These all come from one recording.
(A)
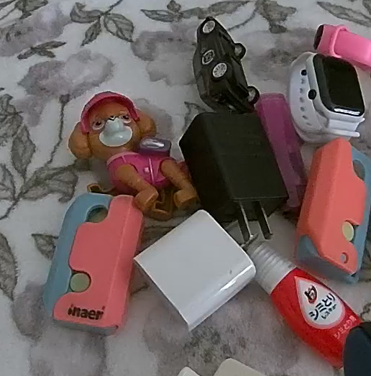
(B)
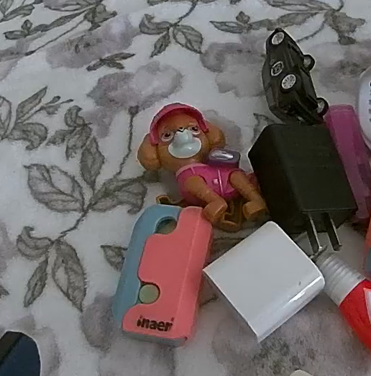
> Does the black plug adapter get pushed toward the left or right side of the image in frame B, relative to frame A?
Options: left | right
right
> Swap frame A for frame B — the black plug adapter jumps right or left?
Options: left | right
right
